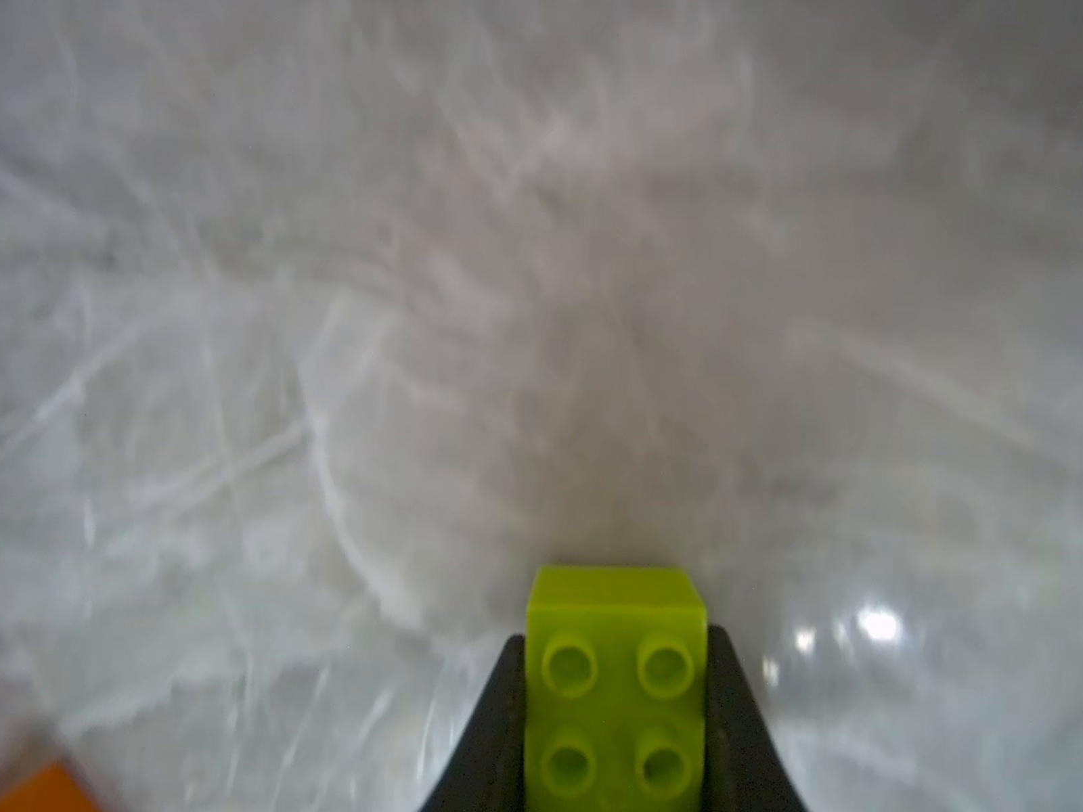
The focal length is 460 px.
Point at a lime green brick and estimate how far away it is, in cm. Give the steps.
Position in the image: (614, 621)
Endpoints: (527, 688), (703, 691)
Apparent size = sqrt((703 - 527)^2 + (691 - 688)^2) = 176 px
Actual size: about 3.0 cm
Depth = focal length * actual size / apparent size = 460 * 3.0 / 176 = 7.8 cm
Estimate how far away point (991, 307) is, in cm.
8.9
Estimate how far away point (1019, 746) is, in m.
0.094
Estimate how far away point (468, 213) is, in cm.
9.9
